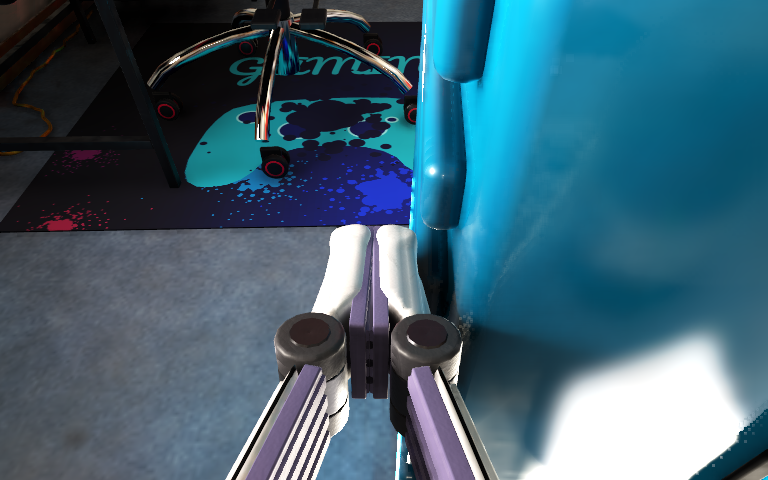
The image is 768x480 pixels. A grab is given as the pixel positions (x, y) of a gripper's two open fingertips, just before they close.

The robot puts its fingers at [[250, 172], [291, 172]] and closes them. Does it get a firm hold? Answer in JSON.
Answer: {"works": false, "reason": "misses"}

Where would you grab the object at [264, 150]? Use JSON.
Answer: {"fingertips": [[255, 159], [294, 160]]}

